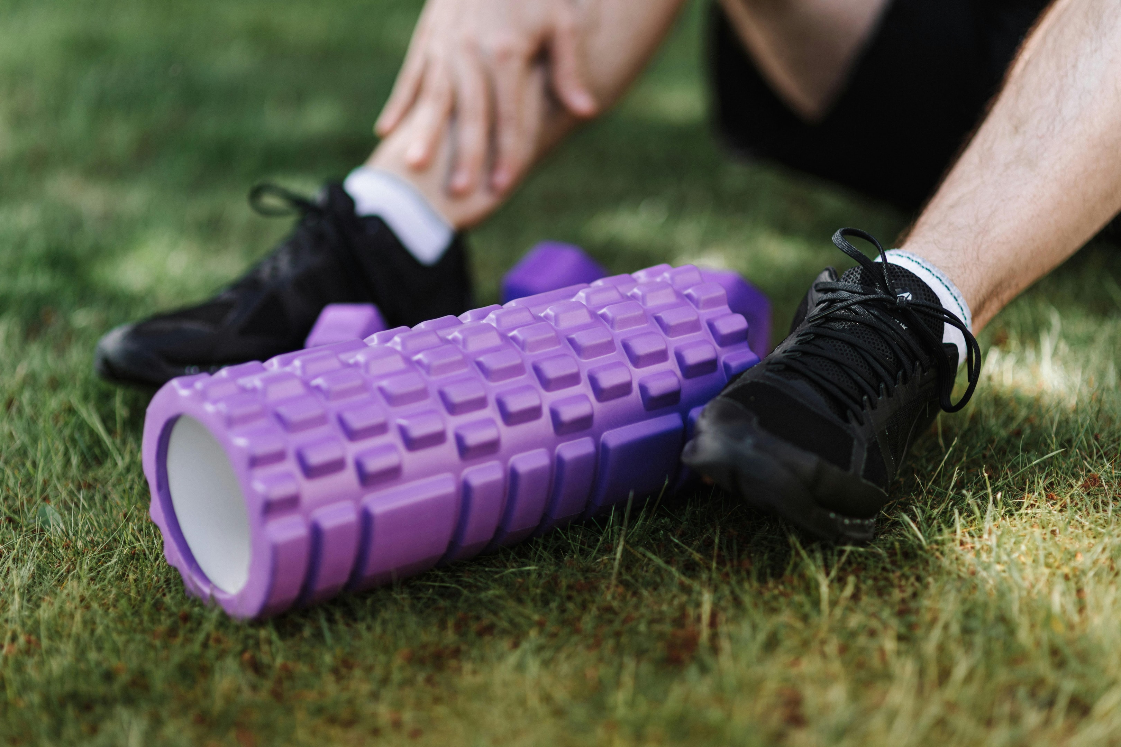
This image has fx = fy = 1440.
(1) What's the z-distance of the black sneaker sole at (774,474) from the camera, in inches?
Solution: 27.2 inches.
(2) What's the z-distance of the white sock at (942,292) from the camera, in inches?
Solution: 30.6 inches.
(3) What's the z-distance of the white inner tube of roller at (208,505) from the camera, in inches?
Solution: 29.0 inches.
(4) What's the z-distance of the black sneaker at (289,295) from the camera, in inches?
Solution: 38.4 inches.
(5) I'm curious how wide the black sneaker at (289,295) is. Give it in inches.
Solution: 4.4 inches.
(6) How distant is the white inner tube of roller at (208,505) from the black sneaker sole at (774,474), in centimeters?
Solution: 28.7 centimeters.
